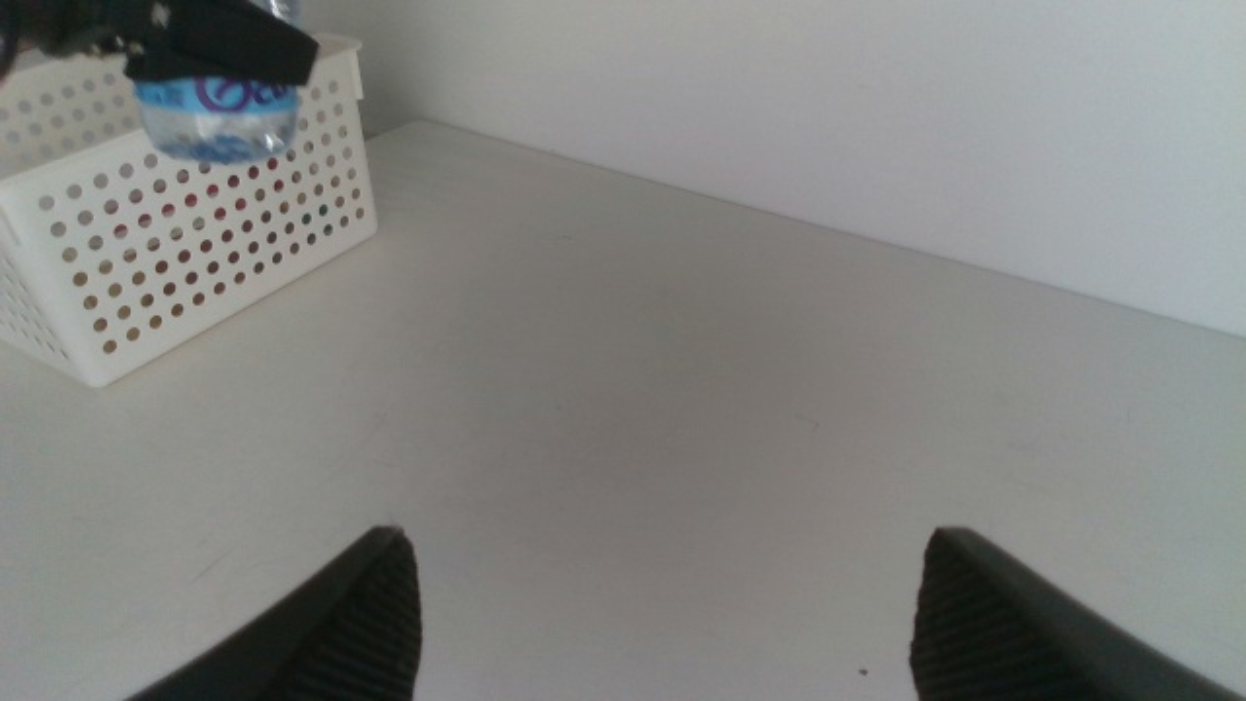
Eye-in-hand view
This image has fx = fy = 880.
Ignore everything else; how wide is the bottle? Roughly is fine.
~4 cm
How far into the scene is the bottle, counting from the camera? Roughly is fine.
~36 cm
